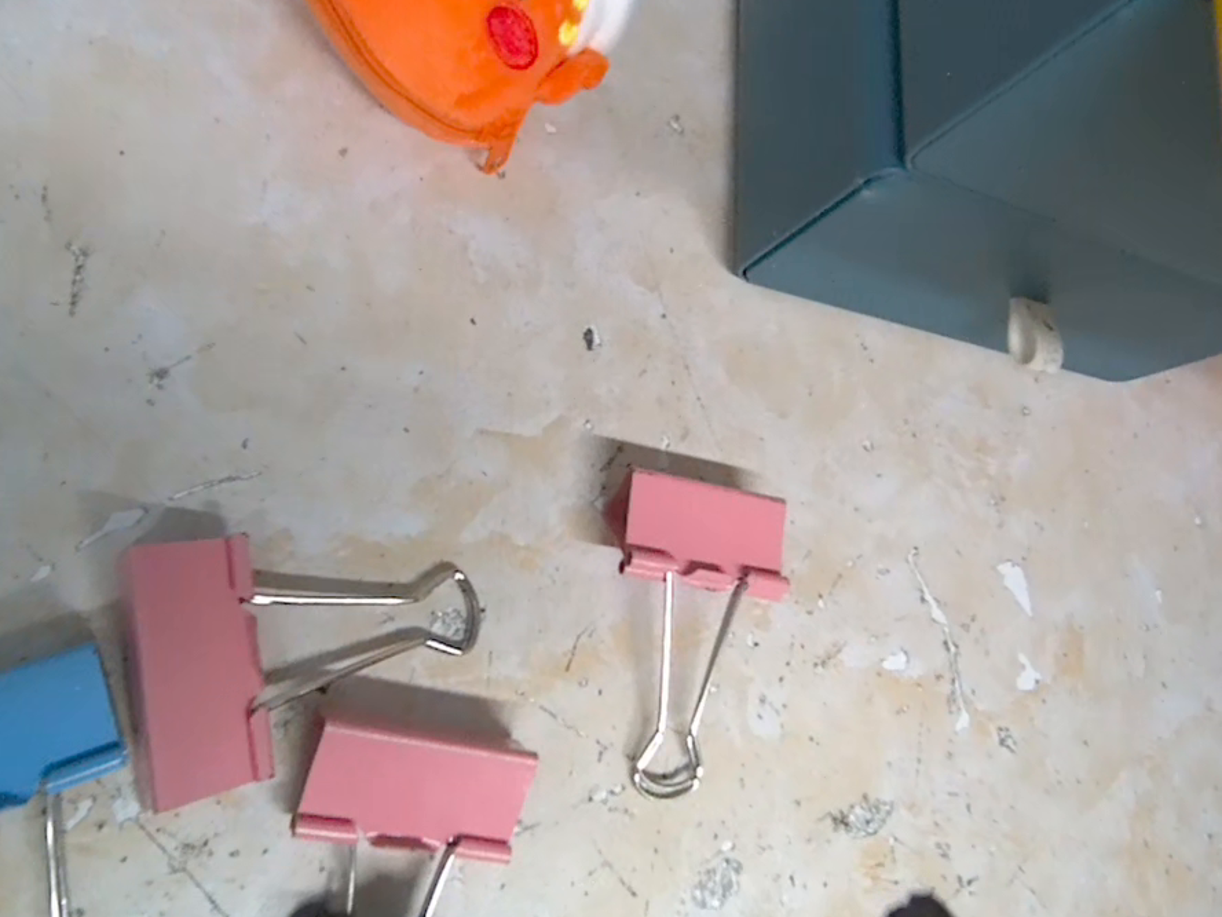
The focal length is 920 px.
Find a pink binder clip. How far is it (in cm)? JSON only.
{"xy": [204, 698], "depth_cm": 19.5}
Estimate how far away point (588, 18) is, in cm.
25.0
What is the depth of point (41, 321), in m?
0.209
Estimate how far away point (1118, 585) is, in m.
0.352
